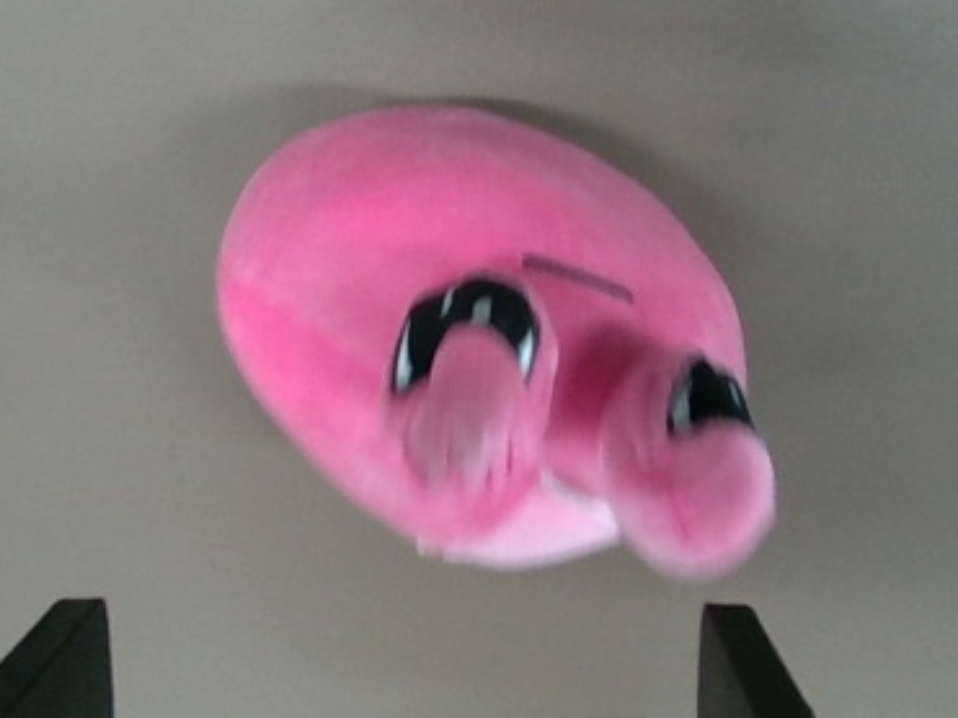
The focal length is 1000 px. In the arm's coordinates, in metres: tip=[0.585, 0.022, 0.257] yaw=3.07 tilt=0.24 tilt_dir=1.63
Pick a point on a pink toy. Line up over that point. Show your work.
Pink toy: pixel (491, 337)
Spot straight below the gripper: (415, 373)
Offset right in the picture ≈ 0.021 m
Offset up in the picture ≈ 0.011 m
Picture right, in the arm's axes = (cos(yaw), sin(yaw)) = (cos(3.07), sin(3.07)) = (-0.997, 0.072)
Picture up, in the arm's axes = (-sin(yaw), cos(yaw)) = (-0.072, -0.997)
Move = offset right × picture right + offset up × picture up = 0.021 × (-0.997, 0.072) + 0.011 × (-0.072, -0.997) = (-0.022, -0.009) m
Target = tip + move = (0.585, 0.022) + (-0.022, -0.009) = (0.563, 0.013) m
Length of the move = √((-0.022)² + (-0.009)²) = 0.024 m
Already lined up (within 0.02 m)? 0.024 ≥ 0.02, so no
